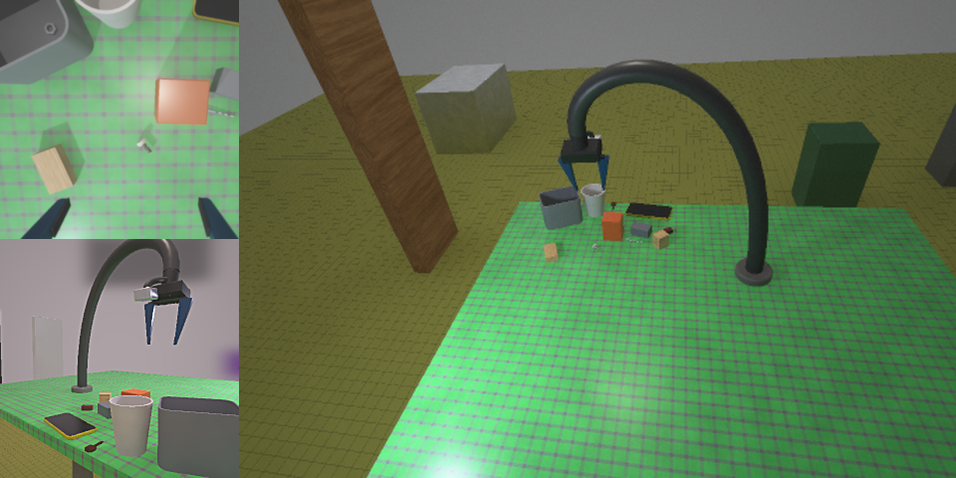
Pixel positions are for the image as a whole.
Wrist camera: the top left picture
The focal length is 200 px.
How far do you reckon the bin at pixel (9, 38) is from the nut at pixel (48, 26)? approximately 5.5cm
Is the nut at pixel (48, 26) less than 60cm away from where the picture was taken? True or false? true
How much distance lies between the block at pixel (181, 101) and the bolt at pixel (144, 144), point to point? approximately 9.9cm
